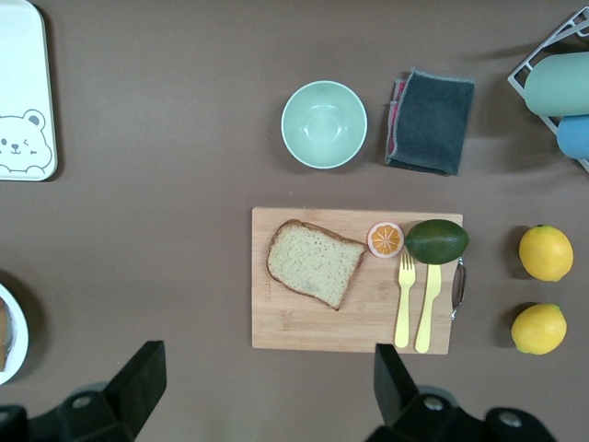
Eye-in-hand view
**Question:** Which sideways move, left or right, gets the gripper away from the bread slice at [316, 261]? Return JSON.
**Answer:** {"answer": "left"}

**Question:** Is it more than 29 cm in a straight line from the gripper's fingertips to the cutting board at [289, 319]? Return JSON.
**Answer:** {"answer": true}

